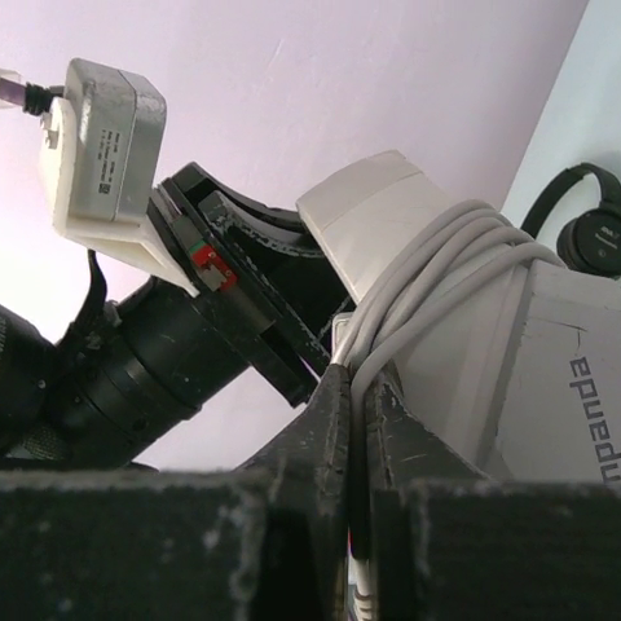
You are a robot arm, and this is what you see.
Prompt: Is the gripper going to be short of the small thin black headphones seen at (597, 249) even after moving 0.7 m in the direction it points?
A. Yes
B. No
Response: B.

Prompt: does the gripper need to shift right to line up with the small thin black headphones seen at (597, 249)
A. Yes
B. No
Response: A.

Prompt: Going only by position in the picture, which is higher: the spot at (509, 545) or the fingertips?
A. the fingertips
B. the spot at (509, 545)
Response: A.

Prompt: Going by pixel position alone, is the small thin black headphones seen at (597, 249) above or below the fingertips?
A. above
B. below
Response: A.

